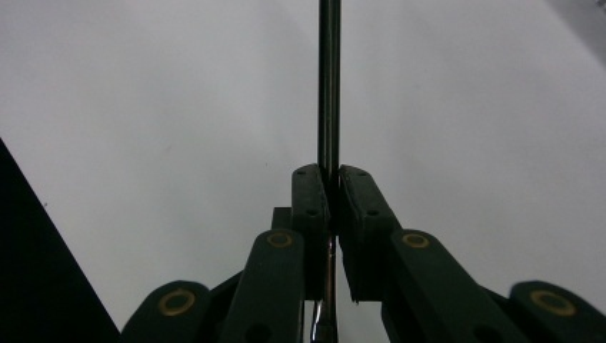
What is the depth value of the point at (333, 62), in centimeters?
8.4
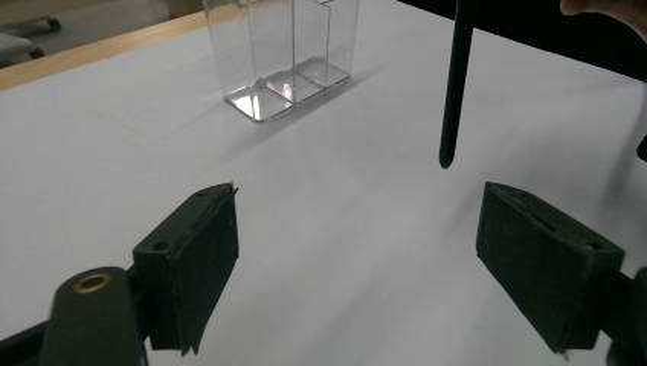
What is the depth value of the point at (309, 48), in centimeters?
28.5
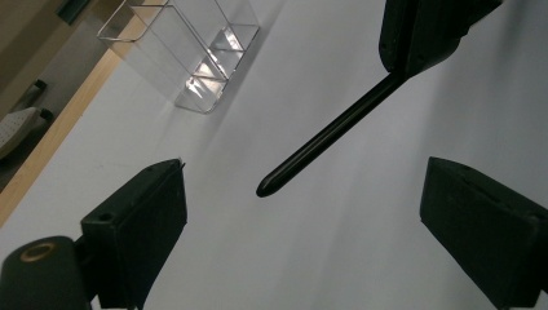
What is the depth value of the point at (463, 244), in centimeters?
8.0
